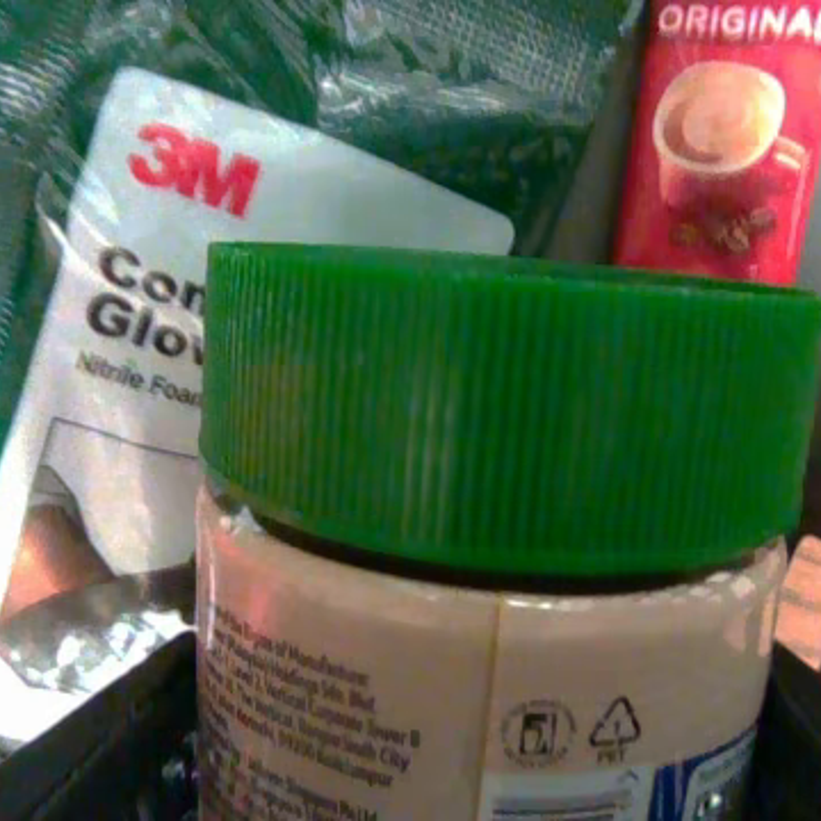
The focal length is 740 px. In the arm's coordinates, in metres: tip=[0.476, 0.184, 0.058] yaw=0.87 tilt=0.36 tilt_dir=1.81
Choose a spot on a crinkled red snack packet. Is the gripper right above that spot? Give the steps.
Crinkled red snack packet: at (740, 67)
Where the gripper would land: (424, 614)
Gap right in the picture ≈ 0.047 m
Gap up in the picture ≈ 0.082 m
Picture right, in the arm's axes = (cos(yaw), sin(yaw)) = (cos(0.87), sin(0.87)) = (0.645, 0.764)
Picture up, in the arm's axes = (-sin(yaw), cos(yaw)) = (-0.764, 0.645)
Move = gap right * picture right + gap up * picture up = 0.047 * (0.645, 0.764) + 0.082 * (-0.764, 0.645) = (-0.032, 0.089) m
Target = tip + move = (0.476, 0.184) + (-0.032, 0.089) = (0.444, 0.273) m
Distance to move = sqrt((-0.032)^2 + 0.089^2) = 0.095 m
Lined up (within 0.02 m)? 0.095 >= 0.02, so no
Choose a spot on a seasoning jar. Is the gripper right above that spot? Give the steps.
Seasoning jar: at (507, 429)
Where the gripper would land: (424, 614)
Gap right in the picture ≈ -0.004 m
Gap up in the picture ≈ 0.039 m
Picture right, in the arm's axes = (cos(yaw), sin(yaw)) = (cos(0.87), sin(0.87)) = (0.645, 0.764)
Picture up, in the arm's axes = (-sin(yaw), cos(yaw)) = (-0.764, 0.645)
Move = gap right * picture right + gap up * picture up = -0.004 * (0.645, 0.764) + 0.039 * (-0.764, 0.645) = (-0.032, 0.022) m
Target = tip + move = (0.476, 0.184) + (-0.032, 0.022) = (0.444, 0.206) m
Distance to move = sqrt((-0.032)^2 + 0.022^2) = 0.039 m
Lined up (within 0.02 m)? 0.039 >= 0.02, so no
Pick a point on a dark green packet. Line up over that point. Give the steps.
Dark green packet: at (315, 122)
Where the gripper would land: (424, 614)
Gap right in the picture ≈ -0.015 m
Gap up in the picture ≈ 0.071 m
Picture right, in the arm's axes = (cos(yaw), sin(yaw)) = (cos(0.87), sin(0.87)) = (0.645, 0.764)
Picture up, in the arm's axes = (-sin(yaw), cos(yaw)) = (-0.764, 0.645)
Move = gap right * picture right + gap up * picture up = -0.015 * (0.645, 0.764) + 0.071 * (-0.764, 0.645) = (-0.064, 0.034) m
Target = tip + move = (0.476, 0.184) + (-0.064, 0.034) = (0.412, 0.218) m
Distance to move = sqrt((-0.064)^2 + 0.034^2) = 0.072 m
Lined up already (within 0.02 m)? 0.072 >= 0.02, so no
